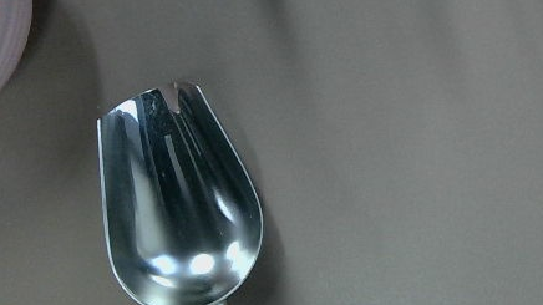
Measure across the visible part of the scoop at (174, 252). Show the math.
Real span ~ 9.2 cm
Endpoints: (110, 258), (259, 246)
Apparent span = sqrt((259 - 110)**2 + (258 - 246)**2) = 149 px
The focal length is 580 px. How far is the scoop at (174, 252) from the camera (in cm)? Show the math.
Depth = focal length * real span / apparent span = 580 * 9.2 / 149 = 35.8 cm
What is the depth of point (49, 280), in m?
0.39
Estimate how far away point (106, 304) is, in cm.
39.0
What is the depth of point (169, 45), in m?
0.39
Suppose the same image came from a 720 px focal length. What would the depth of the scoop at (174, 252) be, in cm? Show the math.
Depth = focal length * real span / apparent span = 720 * 9.2 / 149 = 44.5 cm
